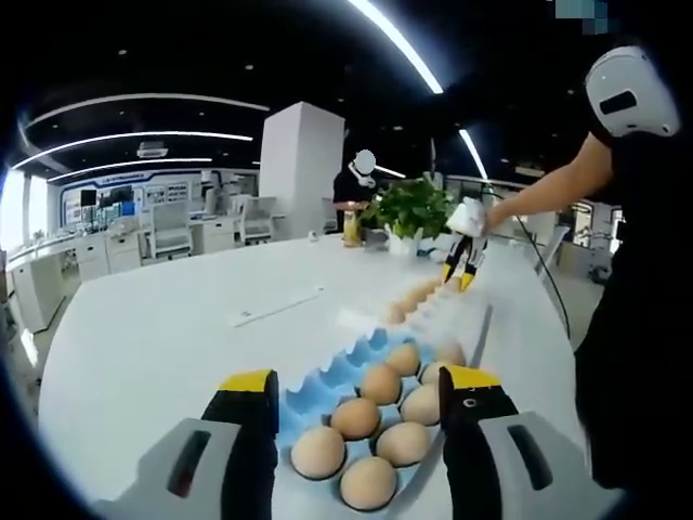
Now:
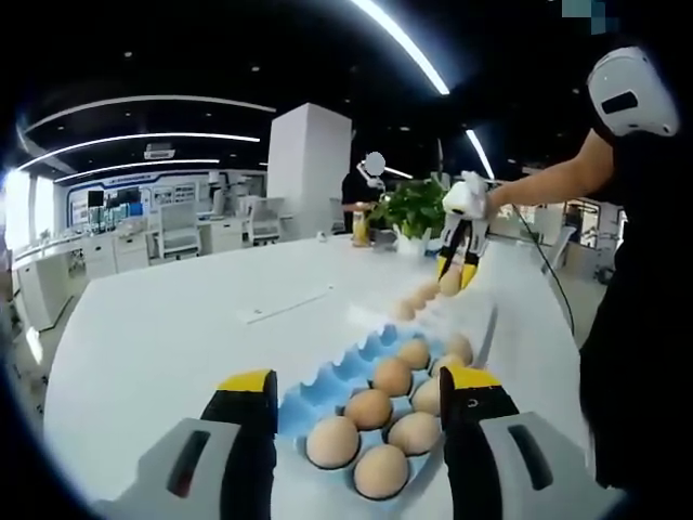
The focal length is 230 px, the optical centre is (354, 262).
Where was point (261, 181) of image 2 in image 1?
[253, 180]
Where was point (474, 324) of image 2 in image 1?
[467, 326]
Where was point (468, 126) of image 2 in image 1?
[461, 125]
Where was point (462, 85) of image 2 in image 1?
[457, 84]
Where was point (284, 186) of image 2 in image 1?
[276, 185]
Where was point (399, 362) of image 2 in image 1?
[388, 368]
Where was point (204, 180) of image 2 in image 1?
[196, 179]
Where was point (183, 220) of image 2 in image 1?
[175, 219]
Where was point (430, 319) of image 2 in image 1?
[421, 322]
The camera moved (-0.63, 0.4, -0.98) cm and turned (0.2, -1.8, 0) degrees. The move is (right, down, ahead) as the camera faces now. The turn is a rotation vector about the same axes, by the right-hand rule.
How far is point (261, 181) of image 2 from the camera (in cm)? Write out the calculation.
Same point in image 1: (253, 180)
Lens distortion: too large to triangulate
Estimated depth ≈ 524.2 cm
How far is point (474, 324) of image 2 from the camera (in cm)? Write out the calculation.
Same point in image 1: (467, 326)
Lens distortion: too large to triangulate
Estimated depth ≈ 37.7 cm
